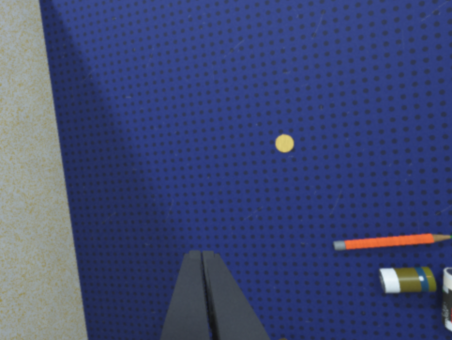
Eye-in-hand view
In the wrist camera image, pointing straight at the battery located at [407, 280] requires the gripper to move down.
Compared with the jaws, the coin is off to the right.
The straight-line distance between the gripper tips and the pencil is 33 cm.
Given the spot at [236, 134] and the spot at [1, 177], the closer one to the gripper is the spot at [236, 134].
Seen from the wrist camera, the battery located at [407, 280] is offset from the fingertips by 25 cm right.
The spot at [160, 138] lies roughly 31 cm from the fingertips.
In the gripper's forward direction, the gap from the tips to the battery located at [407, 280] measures 18 cm.
